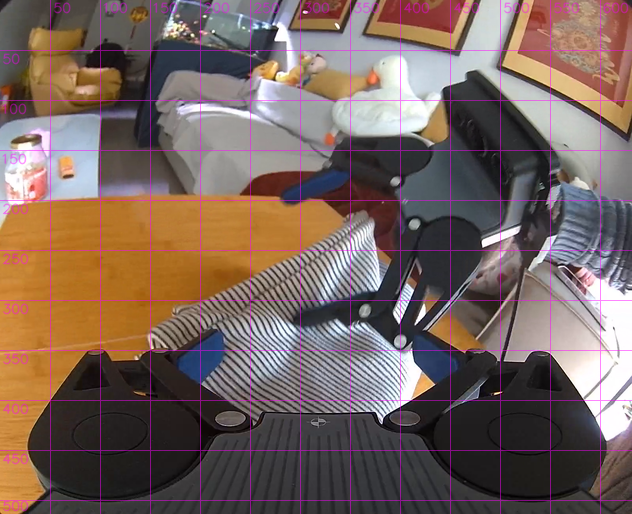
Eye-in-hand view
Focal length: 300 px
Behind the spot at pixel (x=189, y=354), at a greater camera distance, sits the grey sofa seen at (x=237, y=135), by 111.4 cm.
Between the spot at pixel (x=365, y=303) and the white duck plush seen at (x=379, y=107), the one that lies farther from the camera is the white duck plush seen at (x=379, y=107).
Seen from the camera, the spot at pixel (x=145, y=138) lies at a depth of 190.8 cm.
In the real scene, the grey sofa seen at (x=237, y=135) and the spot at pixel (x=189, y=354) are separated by 130.5 cm, point to point.
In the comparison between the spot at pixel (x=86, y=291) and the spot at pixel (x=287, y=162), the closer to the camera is the spot at pixel (x=86, y=291).
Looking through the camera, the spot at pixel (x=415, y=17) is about 116.5 cm away.
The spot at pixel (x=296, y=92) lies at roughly 165.3 cm from the camera.
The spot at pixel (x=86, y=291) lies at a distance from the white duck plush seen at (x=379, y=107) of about 132.0 cm.
